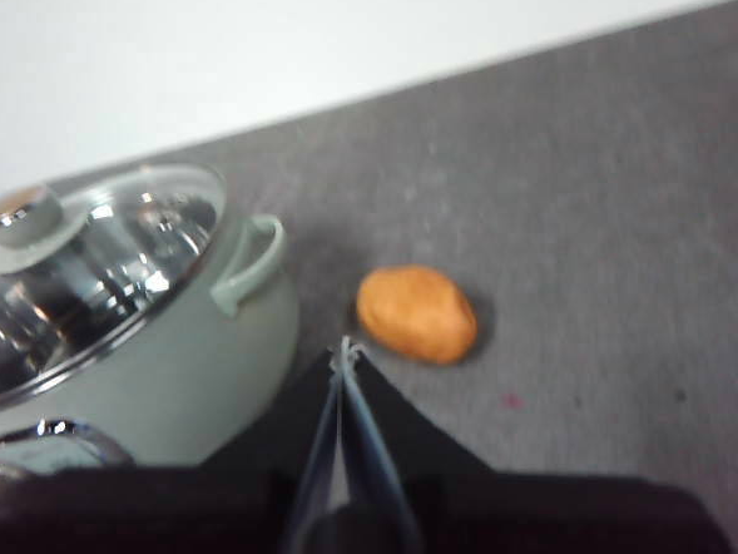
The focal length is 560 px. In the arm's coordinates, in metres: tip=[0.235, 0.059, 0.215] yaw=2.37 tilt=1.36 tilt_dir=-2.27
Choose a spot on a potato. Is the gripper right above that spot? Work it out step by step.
Potato: at (419, 313)
Where the gripper would land: below the picture
Gap right in the picture: about -0.001 m
Gap up in the picture: about 0.178 m
Picture right, in the arm's axes = (cos(yaw), sin(yaw)) = (cos(2.37), sin(2.37)) = (-0.717, 0.697)
Picture up, in the arm's axes = (-sin(yaw), cos(yaw)) = (-0.697, -0.717)
Move = gap right * picture right + gap up * picture up = -0.001 * (-0.717, 0.697) + 0.178 * (-0.697, -0.717) = (-0.123, -0.128) m
Goal = tip + move = (0.235, 0.059) + (-0.123, -0.128) = (0.112, -0.069) m
Distance to move = sqrt((-0.123)^2 + (-0.128)^2) = 0.178 m
Lined up (within 0.02 m)? 0.178 >= 0.02, so no
